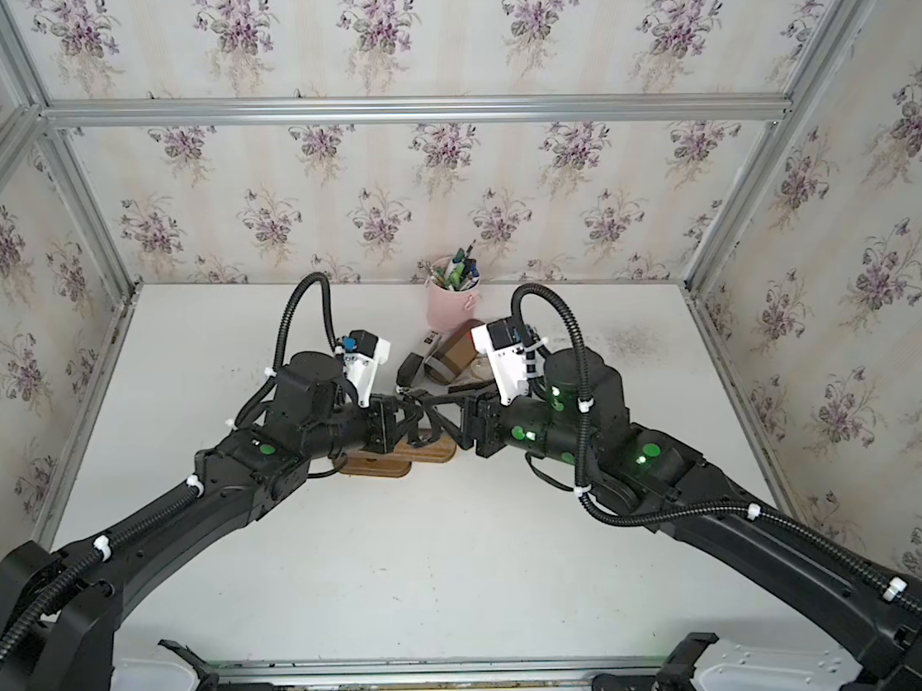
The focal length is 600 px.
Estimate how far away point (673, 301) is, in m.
1.208
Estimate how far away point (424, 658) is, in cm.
79.4
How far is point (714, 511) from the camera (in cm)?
50.0
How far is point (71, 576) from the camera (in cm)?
43.1
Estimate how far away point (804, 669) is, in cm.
53.3
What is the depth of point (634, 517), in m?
0.557
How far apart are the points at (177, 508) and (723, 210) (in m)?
1.086
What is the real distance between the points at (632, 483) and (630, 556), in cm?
41.5
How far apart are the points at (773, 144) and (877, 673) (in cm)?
82.6
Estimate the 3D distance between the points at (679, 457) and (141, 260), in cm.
103.7
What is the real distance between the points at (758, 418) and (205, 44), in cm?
111.4
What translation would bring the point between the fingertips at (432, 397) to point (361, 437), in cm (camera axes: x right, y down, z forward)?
-8.5, 4.5, -2.6
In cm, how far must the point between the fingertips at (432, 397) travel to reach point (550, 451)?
16.6
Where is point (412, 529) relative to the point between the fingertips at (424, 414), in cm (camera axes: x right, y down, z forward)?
-1.3, 18.5, 11.3
